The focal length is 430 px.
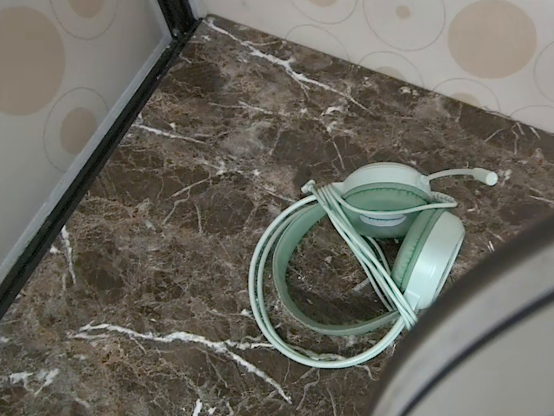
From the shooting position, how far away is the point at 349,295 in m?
0.477

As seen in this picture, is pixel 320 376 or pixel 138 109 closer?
pixel 320 376

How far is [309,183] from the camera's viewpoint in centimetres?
49.4

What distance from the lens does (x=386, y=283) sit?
1.318ft

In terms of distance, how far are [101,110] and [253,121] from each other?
0.207m

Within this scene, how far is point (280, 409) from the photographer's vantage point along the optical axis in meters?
0.438

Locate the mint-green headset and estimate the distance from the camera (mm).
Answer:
[359, 248], 425 mm

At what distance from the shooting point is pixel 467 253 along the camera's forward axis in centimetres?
47.9

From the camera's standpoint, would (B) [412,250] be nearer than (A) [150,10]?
Yes

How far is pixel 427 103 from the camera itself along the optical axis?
1.873 feet

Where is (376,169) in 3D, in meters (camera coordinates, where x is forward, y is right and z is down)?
(0.428, 0.102, -0.036)

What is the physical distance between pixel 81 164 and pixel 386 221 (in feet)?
1.366

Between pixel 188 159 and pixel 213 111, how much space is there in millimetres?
72

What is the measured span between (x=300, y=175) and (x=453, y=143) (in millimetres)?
205

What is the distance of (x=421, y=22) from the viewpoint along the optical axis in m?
0.517

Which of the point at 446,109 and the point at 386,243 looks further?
the point at 446,109

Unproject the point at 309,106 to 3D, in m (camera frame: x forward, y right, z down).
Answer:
(0.587, 0.048, -0.126)

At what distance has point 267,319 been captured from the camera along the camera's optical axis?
1.539 ft
